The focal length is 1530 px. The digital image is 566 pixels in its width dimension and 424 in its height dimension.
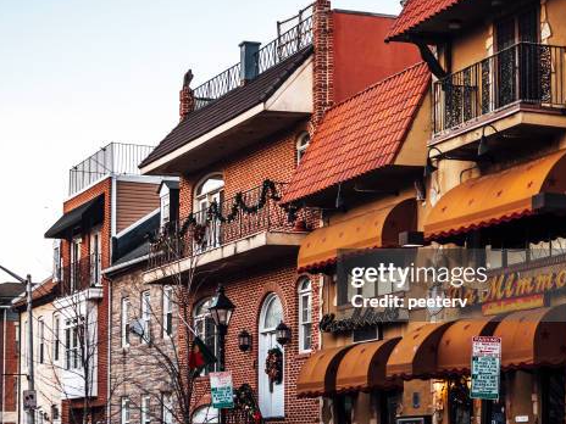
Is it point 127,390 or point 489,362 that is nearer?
point 489,362

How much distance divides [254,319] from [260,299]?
2.06ft

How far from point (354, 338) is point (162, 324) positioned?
13947 mm

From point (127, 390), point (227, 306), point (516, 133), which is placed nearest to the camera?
point (516, 133)

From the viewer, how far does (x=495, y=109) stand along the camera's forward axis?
1027 inches

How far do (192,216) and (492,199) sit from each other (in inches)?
667

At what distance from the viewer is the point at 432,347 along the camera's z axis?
27329mm

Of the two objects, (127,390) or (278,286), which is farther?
(127,390)

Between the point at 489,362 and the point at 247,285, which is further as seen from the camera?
the point at 247,285

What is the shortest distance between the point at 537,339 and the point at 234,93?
60.1ft

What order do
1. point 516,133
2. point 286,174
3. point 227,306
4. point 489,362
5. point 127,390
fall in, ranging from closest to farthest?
1. point 489,362
2. point 516,133
3. point 227,306
4. point 286,174
5. point 127,390

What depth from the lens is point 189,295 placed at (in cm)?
4030

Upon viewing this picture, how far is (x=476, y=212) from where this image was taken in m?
25.7

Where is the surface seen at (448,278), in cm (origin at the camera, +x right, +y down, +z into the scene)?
(308, 124, 2859)

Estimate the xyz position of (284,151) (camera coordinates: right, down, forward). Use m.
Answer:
(0.04, -1.47, 37.40)

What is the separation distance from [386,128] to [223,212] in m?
9.78

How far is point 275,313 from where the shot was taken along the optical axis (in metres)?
38.0

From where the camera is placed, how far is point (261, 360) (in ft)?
126

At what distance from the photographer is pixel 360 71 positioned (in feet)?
119

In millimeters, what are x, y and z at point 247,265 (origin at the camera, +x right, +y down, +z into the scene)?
(-914, 1347, 38935)

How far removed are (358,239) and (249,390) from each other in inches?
304

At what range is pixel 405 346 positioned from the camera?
28.1 meters

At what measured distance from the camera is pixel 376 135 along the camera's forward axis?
31.0m
